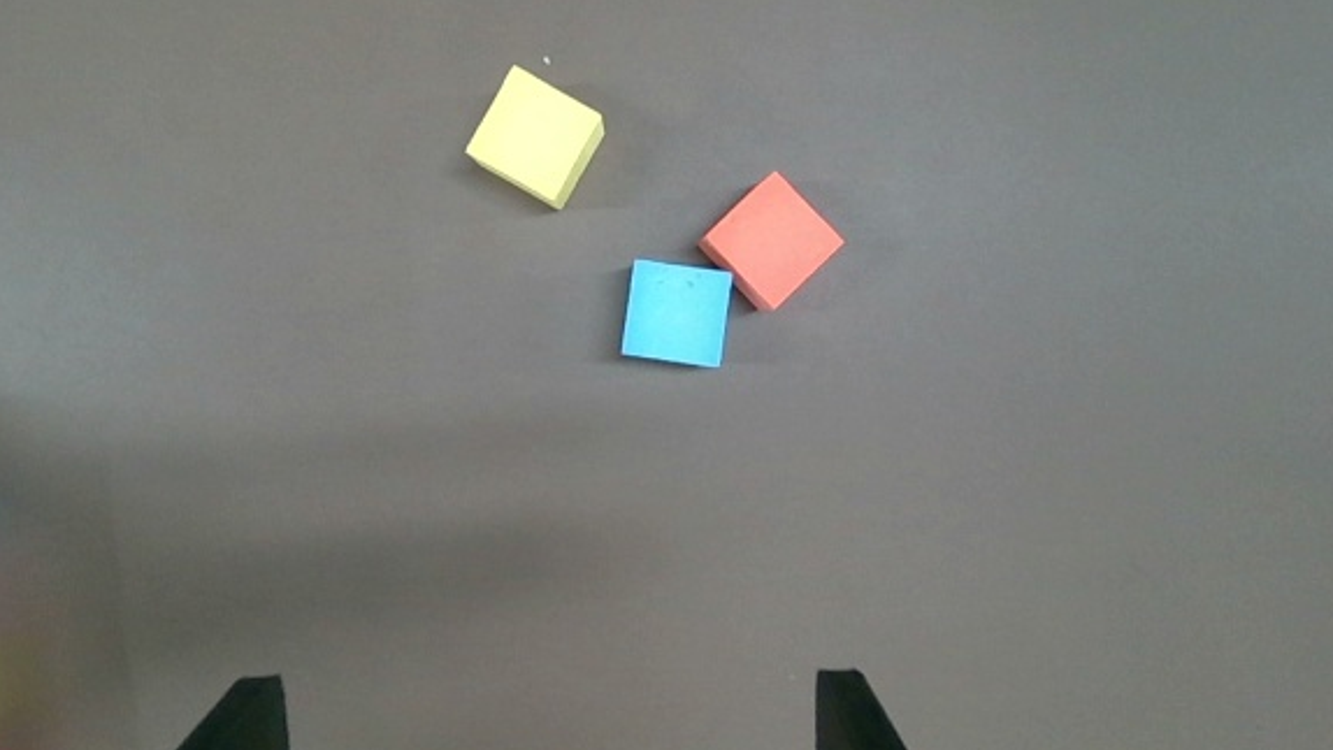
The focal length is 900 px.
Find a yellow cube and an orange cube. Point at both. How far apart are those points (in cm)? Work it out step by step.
Yellow cube: at (537, 138), depth ~ 54.1 cm
Orange cube: at (774, 240), depth ~ 54.3 cm
Gap in the image plane ~ 15.5 cm
Depth gap = 54.3 - 54.1 = 0.2 cm
Distance = sqrt(gap in the image plane**2 + depth gap**2) = sqrt(15.5**2 + 0.2**2) = 15.5 cm
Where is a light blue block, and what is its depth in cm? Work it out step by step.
Location: (676, 300)
Opposite edges: (627, 307), (726, 320)
Size in the image = sqrt((726 - 627)**2 + (320 - 307)**2) = 100 px
True size ~ 6.1 cm
Distance from the camera = focal length * true size / size in the image = 900 * 6.1 / 100 = 54.9 cm
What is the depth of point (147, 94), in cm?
60.6
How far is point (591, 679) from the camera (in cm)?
62.0
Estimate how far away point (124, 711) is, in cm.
63.0
